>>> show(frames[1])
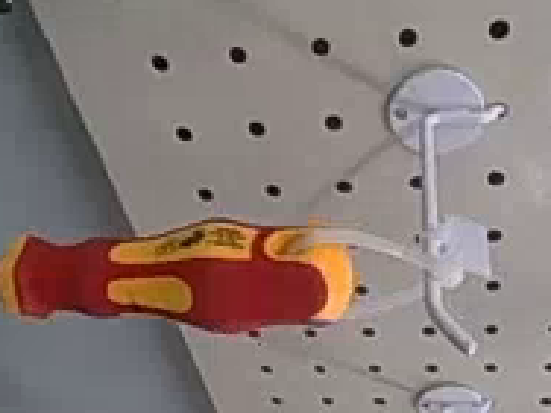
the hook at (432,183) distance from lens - 190 millimetres
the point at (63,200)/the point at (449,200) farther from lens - The point at (63,200)
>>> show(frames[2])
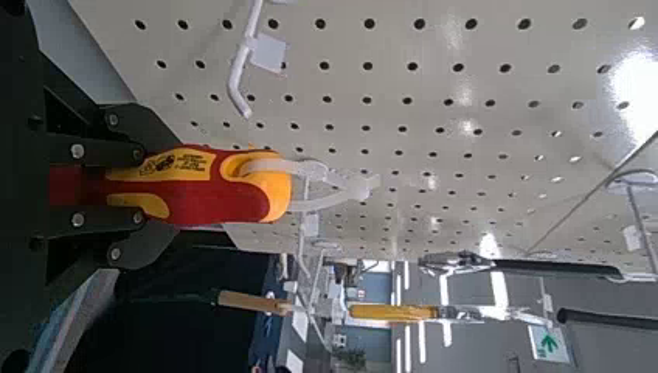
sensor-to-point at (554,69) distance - 209 millimetres
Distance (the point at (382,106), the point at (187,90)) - 148 millimetres
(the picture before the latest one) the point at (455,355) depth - 302 millimetres
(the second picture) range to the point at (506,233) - 394 millimetres
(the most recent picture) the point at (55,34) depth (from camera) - 257 millimetres
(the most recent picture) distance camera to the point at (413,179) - 320 millimetres
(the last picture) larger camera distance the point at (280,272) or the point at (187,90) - The point at (280,272)
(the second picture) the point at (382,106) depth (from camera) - 248 millimetres
